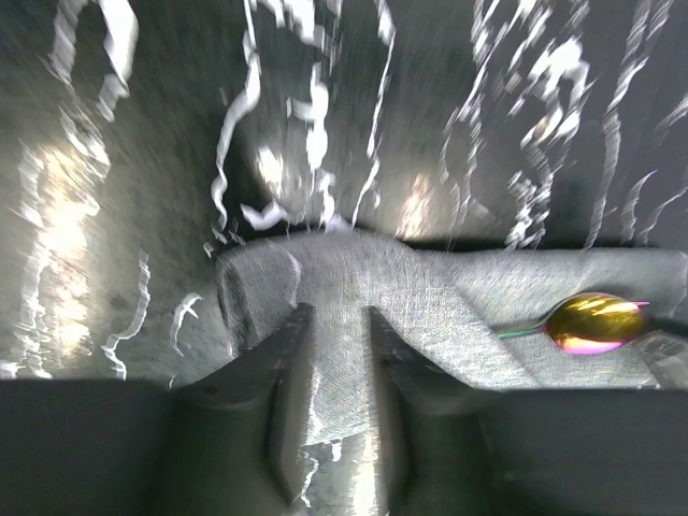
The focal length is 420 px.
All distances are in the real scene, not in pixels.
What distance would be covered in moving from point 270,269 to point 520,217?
131 mm

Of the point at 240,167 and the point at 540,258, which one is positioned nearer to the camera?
the point at 240,167

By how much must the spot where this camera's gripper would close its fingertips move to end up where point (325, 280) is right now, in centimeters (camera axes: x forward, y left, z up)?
(0.1, 0.5, 1.3)

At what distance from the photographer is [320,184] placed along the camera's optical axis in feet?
0.546

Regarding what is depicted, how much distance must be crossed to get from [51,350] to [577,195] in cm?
24.6

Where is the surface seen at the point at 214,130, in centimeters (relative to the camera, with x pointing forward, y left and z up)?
(14.7, 4.6, 4.6)

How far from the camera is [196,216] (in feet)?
0.506

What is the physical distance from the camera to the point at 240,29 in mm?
139

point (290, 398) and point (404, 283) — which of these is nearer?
point (290, 398)

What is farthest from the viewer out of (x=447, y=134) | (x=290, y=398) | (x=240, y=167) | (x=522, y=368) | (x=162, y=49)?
(x=522, y=368)

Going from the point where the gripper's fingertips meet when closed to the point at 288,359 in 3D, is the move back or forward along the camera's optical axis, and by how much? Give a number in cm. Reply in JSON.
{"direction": "back", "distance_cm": 4.8}

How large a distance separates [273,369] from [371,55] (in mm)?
123

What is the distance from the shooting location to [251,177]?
0.156 meters

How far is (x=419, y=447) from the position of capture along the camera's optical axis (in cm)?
6.1

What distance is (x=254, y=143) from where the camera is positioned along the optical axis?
0.501 feet

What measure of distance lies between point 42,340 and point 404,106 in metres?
0.162

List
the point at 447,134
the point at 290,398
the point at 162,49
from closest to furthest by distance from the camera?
the point at 290,398
the point at 162,49
the point at 447,134

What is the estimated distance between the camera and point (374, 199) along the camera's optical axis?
0.579ft

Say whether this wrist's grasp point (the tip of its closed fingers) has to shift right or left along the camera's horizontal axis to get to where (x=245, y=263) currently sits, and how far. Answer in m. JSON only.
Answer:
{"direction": "left", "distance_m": 0.033}

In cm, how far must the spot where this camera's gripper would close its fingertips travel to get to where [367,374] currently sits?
2.9

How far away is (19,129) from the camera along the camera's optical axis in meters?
0.128

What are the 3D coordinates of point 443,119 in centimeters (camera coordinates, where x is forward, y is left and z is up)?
(17.5, -4.1, 5.9)

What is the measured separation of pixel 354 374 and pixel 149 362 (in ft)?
0.270

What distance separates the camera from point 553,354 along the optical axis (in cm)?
23.3

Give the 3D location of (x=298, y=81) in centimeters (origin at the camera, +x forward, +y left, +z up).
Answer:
(15.1, 1.7, 6.5)

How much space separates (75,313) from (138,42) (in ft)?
0.315
